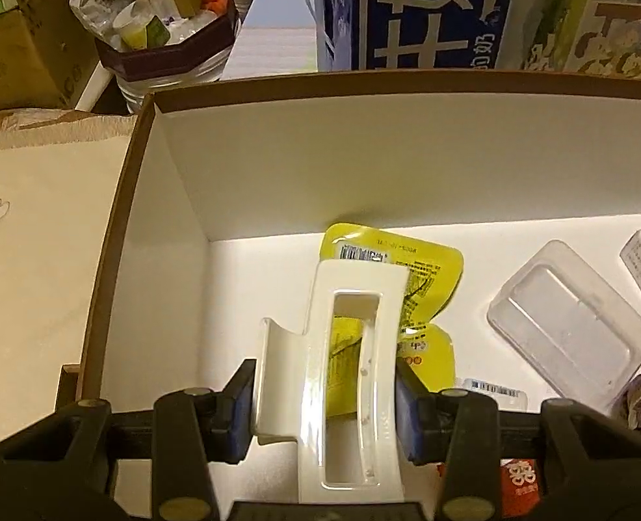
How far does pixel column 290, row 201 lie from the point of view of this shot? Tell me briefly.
Around 26.5 centimeters.
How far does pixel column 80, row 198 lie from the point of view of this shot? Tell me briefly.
Around 70.7 centimeters.
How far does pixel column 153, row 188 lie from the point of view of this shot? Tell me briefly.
Around 20.2 centimeters.
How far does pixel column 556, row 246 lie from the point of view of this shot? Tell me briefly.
Around 28.0 centimeters.
